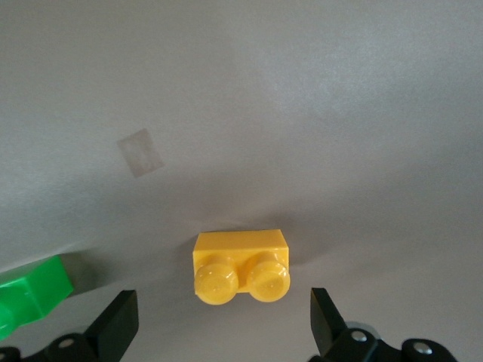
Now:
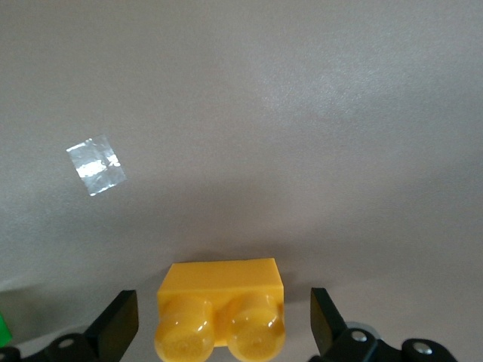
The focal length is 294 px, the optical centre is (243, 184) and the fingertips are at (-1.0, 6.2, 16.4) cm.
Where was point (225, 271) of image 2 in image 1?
[242, 237]
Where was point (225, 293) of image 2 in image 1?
[243, 252]
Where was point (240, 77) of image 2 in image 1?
[255, 84]
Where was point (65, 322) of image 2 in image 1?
[114, 278]
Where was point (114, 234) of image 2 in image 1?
[153, 209]
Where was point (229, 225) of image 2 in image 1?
[244, 203]
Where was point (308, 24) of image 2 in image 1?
[311, 42]
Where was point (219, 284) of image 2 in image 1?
[238, 246]
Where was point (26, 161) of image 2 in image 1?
[85, 150]
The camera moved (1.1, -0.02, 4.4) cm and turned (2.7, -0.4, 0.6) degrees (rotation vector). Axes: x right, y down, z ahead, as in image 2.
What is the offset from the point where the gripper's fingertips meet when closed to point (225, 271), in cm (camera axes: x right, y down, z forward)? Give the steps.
Match in image 1: (242, 237)
Lens distortion: small
Corrected for the turn = (242, 237) rotated by (-2.7, 0.4, -0.6) degrees = (245, 251)
Shift in x = 245 - 225 = 20 px
Pixels from centre = 245 - 243 = 2 px
Depth = (focal length · move right - pixels from centre · move ahead) / shift = (294 · 1.1 - 2 · 4.4) / 20 = (323.4 - 8.8) / 20 = 314.6 / 20 = 15.7 cm
Right of the camera = (x - centre x) · depth / focal length = (225 - 243) · 15.7 / 294 = -1.0 cm
Down from the camera = (y - centre y) · depth / focal length = (271 - 184) · 15.7 / 294 = 4.6 cm
From the fingertips = (right, down, depth) - fingertips = (-1.0, 4.6, 15.7) - (-1.0, 6.2, 16.4) = (0.0, -1.6, -0.7) cm
Between the fingers? maybe
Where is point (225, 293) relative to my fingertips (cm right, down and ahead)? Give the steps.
Match in image 1: (243, 252)
Lens distortion: small
Corrected for the turn = (243, 252) rotated by (-2.7, 0.4, -0.6) degrees = (246, 267)
Shift in y = 267 - 293 = -26 px
Pixels from centre = 267 - 184 = 83 px
Depth = (focal length · move down - pixels from centre · move ahead) / shift = (294 · (-0.02) - 83 · 4.4) / (-26) = (-5.88 - 365.2) / (-26) = -371.08 / (-26) = 14.3 cm
Right of the camera = (x - centre x) · depth / focal length = (225 - 243) · 14.3 / 294 = -0.9 cm
Down from the camera = (y - centre y) · depth / focal length = (293 - 184) · 14.3 / 294 = 5.3 cm
From the fingertips = (right, down, depth) - fingertips = (-0.9, 5.3, 14.3) - (-1.0, 6.2, 16.4) = (0.1, -0.9, -2.1) cm
Between the fingers? maybe
